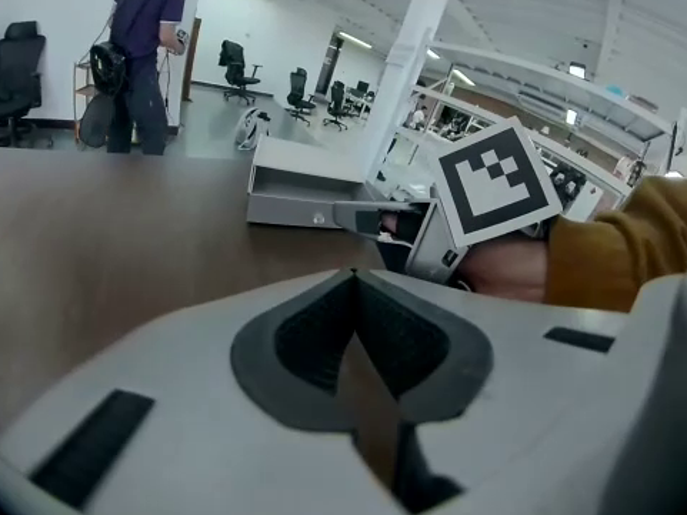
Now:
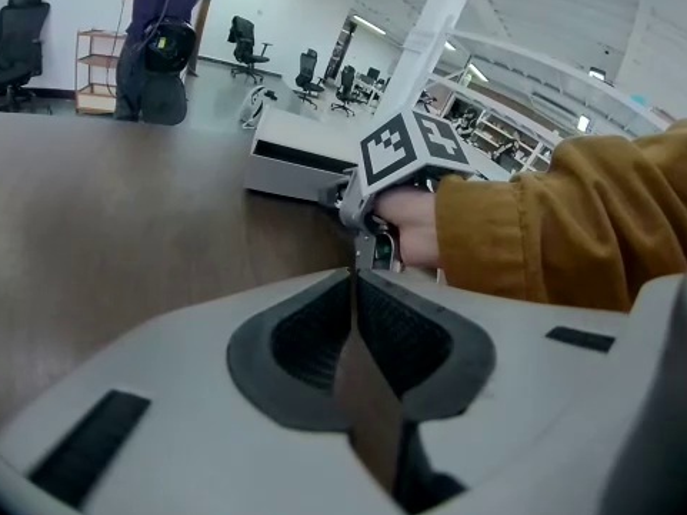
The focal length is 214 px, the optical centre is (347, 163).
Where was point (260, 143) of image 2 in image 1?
[259, 168]
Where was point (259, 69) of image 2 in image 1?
[251, 90]
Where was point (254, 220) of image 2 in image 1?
[256, 230]
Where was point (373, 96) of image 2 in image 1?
[364, 108]
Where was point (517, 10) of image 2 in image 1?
[495, 15]
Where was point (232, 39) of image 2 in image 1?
[222, 62]
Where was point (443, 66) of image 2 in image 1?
[428, 73]
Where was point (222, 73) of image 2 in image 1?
[215, 96]
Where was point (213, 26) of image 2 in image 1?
[204, 51]
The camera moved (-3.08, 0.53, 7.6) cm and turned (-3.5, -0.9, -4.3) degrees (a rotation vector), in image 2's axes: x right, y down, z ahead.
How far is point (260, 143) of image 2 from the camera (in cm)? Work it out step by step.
In image 1: (259, 168)
Lens distortion: small
With the camera's turn undone = (259, 168) rotated by (3.5, 0.9, 4.3) degrees = (263, 148)
Parallax in y = 148 - 143 = 5 px, too small to triangulate
Depth ≈ 32.7 cm
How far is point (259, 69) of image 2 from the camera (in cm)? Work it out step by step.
In image 1: (251, 90)
Lens distortion: too large to triangulate
Depth ≈ 437.7 cm
